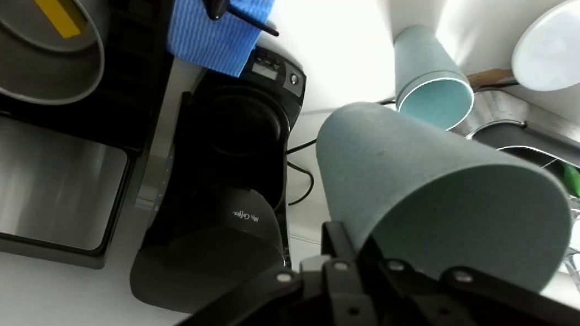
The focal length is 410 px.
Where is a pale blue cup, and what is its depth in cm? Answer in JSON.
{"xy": [435, 92], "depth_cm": 52.4}
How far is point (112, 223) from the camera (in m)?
0.55
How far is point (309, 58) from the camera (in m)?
0.60
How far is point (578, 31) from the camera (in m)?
0.54
